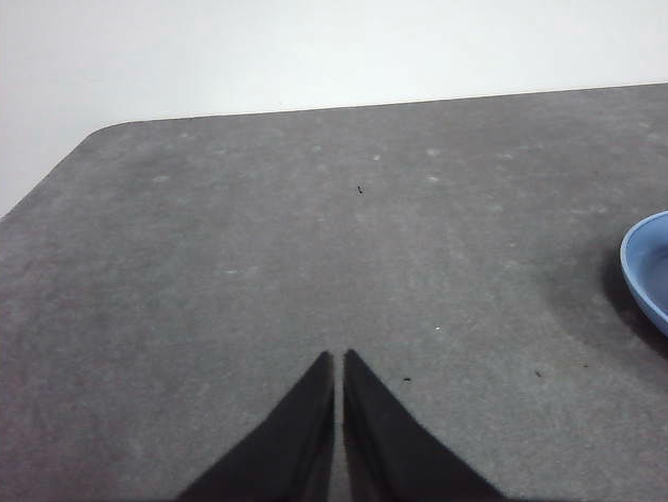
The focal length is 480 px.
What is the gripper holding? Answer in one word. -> Nothing
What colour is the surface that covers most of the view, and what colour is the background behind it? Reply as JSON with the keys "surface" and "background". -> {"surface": "grey", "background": "white"}
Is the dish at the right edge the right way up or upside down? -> Right way up
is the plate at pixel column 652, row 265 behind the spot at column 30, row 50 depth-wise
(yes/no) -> no
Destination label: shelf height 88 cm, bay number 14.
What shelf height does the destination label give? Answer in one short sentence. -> The label gives a shelf height of 88 cm.
